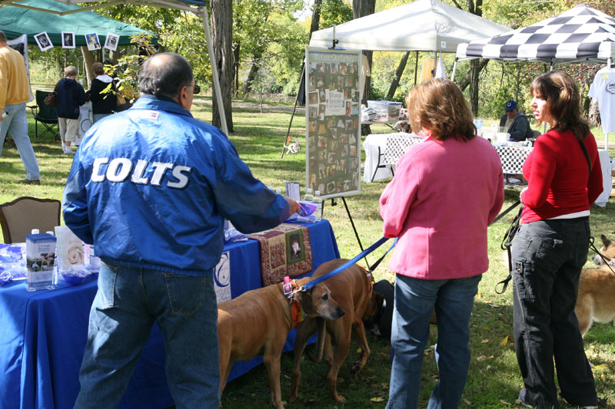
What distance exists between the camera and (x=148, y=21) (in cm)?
1750

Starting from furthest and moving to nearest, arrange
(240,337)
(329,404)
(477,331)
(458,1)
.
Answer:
(458,1) → (477,331) → (329,404) → (240,337)

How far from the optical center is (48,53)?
85.7 feet

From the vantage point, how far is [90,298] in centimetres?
264

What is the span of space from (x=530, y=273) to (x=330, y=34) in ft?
27.9

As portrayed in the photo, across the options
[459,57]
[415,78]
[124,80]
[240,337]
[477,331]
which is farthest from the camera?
[415,78]

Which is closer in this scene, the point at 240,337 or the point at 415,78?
the point at 240,337

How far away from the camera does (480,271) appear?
99.5 inches

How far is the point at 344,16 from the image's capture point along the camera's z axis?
31344 mm

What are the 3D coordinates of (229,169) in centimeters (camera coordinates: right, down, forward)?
(-29, -13, 210)

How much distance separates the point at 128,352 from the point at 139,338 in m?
0.06

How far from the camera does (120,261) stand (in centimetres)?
203

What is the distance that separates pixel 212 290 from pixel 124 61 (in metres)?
6.56

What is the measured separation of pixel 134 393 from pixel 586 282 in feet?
9.31

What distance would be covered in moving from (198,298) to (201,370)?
0.94 ft

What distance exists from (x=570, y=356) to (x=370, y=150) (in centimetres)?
714

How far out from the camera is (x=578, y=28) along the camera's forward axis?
8.20 m

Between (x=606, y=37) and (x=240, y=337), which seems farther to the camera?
(x=606, y=37)

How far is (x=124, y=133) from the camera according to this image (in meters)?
2.05

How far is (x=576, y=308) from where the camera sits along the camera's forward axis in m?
3.70

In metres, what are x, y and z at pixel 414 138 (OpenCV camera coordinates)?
(1.71, -1.05, 9.14)

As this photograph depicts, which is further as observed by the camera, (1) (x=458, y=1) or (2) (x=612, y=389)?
(1) (x=458, y=1)

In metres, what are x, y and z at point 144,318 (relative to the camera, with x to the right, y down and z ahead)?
(-0.61, 0.43, 2.15)
